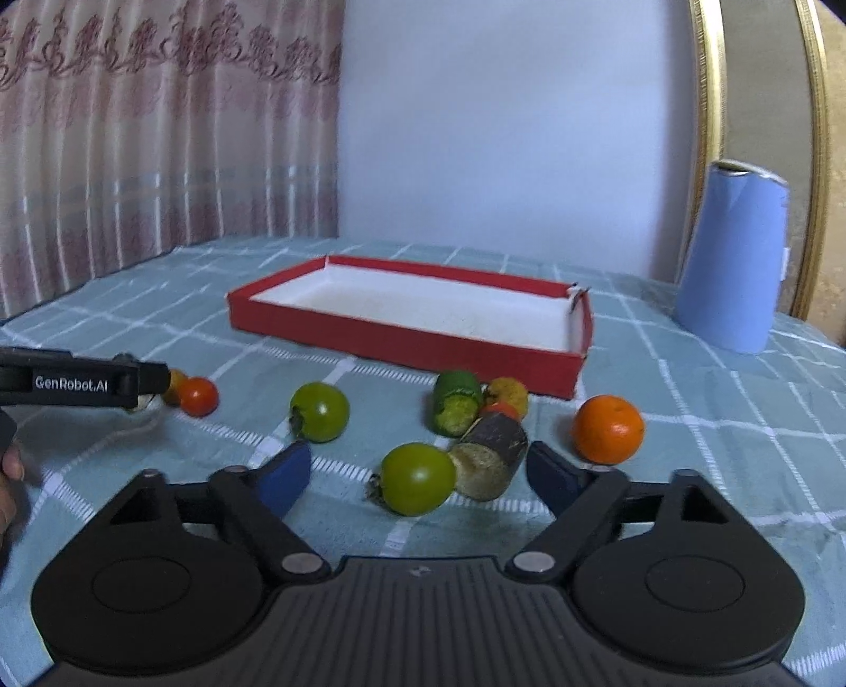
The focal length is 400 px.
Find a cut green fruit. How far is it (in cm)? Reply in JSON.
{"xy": [456, 397], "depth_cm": 22.0}
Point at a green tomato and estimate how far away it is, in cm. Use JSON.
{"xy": [318, 406], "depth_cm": 20.6}
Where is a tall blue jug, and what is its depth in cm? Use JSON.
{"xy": [727, 299], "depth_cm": 35.7}
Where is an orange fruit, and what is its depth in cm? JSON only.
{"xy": [609, 428], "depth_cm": 19.4}
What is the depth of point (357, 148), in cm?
128.2
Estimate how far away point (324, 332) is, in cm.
30.7
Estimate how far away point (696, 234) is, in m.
0.398
